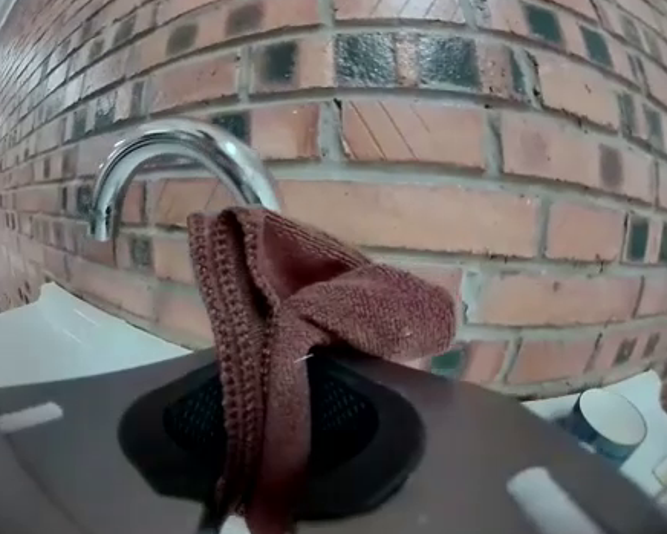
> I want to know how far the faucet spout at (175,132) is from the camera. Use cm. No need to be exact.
8 cm
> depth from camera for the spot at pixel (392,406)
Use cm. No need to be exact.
7 cm
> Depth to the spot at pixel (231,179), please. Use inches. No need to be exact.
4 in
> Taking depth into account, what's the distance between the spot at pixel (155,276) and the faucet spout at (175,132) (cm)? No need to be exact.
19 cm
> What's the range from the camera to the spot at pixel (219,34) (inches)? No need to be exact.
5 in
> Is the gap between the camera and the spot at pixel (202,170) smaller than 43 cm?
yes
